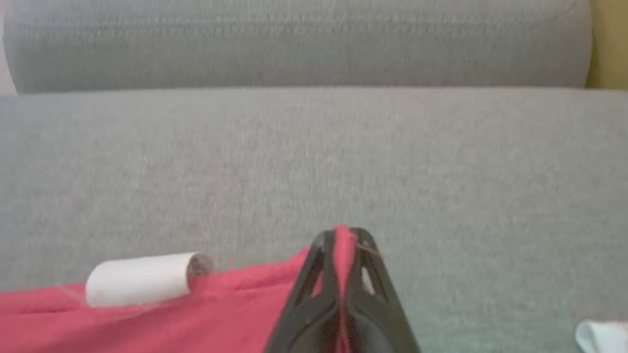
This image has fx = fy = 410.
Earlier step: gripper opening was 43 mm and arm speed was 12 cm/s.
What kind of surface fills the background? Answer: Grey fabric, like a sofa
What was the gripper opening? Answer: The gripper opening was 43 mm.
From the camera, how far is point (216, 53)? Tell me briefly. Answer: It's roughly 35.0 cm from the lens.
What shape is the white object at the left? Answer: A cylinder, like a small roll
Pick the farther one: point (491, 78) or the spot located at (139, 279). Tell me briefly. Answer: Point (491, 78) sits farther back.
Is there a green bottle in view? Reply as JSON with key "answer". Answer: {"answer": "no"}
